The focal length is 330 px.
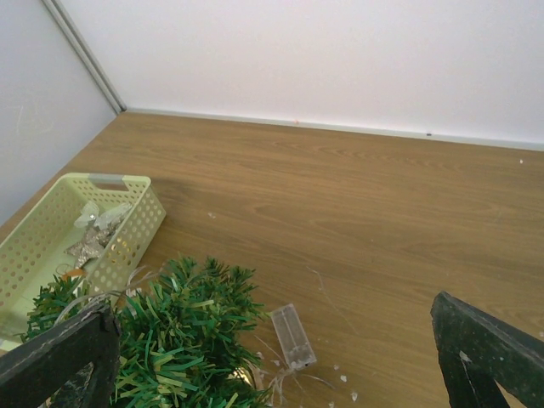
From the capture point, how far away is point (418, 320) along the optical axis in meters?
0.400

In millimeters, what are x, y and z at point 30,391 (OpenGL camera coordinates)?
(-46, -35, -63)

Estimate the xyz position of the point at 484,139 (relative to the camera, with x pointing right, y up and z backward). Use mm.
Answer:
(369, 115, -577)

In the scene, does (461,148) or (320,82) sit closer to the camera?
(461,148)

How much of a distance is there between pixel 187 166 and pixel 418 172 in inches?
17.46

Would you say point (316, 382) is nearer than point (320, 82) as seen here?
Yes

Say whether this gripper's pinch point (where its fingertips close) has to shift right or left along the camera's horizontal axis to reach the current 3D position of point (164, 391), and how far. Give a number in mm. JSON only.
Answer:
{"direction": "left", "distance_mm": 58}

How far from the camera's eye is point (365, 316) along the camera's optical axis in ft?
1.369

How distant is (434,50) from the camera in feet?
1.673

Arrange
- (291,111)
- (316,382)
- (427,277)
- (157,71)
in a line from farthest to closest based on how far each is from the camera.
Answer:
1. (157,71)
2. (291,111)
3. (427,277)
4. (316,382)

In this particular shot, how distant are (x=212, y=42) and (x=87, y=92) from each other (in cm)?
41.9

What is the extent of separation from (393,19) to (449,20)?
0.077 meters

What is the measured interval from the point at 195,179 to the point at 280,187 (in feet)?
0.580

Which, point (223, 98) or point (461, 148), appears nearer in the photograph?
point (461, 148)

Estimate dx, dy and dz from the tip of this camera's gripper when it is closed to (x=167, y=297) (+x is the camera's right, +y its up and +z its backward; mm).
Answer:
(-64, -22, -104)

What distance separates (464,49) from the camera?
1.615 ft

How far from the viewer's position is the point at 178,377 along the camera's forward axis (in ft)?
0.593

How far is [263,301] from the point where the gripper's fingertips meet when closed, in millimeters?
378

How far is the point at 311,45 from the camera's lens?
586mm

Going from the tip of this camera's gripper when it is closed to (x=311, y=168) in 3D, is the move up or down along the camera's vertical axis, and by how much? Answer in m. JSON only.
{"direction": "up", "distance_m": 0.099}

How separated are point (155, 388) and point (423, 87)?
58.3 centimetres

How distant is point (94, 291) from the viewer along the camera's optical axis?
0.463m

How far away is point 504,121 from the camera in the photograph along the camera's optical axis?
0.550 meters

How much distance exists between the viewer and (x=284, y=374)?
0.393 metres

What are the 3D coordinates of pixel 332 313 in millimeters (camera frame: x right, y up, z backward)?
(77, -140, -429)

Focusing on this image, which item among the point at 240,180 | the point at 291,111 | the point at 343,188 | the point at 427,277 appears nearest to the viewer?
the point at 427,277

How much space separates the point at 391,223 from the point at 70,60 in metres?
0.841
